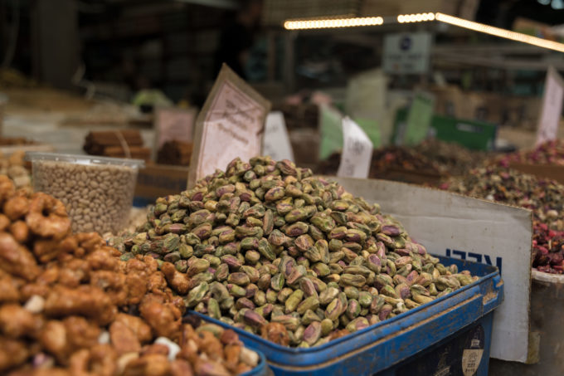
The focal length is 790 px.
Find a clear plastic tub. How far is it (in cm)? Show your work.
Pixel: (88, 188)
Edge pixels: (26, 158), (131, 205)
Apparent size = sqrt((131 - 26)**2 + (205 - 158)**2) = 115 px
Real size ~ 13.0 cm
Depth = focal length * real size / apparent size = 790 * 13.0 / 115 = 89.3 cm
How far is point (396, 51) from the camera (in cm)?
169.8
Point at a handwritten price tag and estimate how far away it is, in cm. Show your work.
Pixel: (551, 107)
Edge pixels: (544, 141), (556, 70)
Apparent size = sqrt((556 - 544)**2 + (141 - 70)**2) = 72 px
Real size ~ 13.0 cm
Depth = focal length * real size / apparent size = 790 * 13.0 / 72 = 142.6 cm
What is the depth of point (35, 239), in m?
0.62
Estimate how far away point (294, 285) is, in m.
0.71
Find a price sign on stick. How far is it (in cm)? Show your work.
Pixel: (227, 125)
Edge pixels: (191, 187), (246, 84)
Apparent size = sqrt((246 - 191)**2 + (187 - 84)**2) = 117 px
Real size ~ 13.8 cm
Depth = focal length * real size / apparent size = 790 * 13.8 / 117 = 93.2 cm
